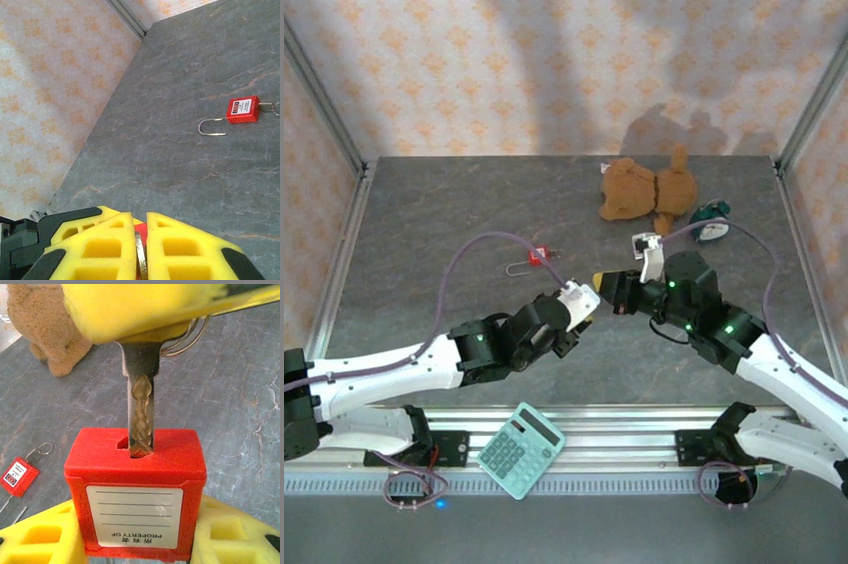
fingers to the key @ (141, 409) how far
Answer:
About 5.0 cm.
Hey, is the padlock @ (135, 483) within 9 cm of your fingertips right now? Return a boolean.
Answer:
true
